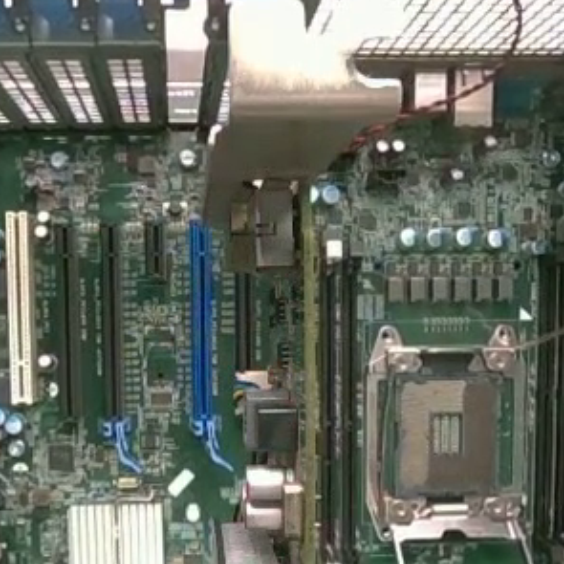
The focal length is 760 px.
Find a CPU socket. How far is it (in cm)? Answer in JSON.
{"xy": [444, 459], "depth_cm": 35.8}
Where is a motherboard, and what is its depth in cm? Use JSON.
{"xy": [132, 366], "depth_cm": 35.1}
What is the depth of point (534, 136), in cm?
35.1
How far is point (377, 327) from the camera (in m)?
0.354
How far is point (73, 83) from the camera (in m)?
0.274
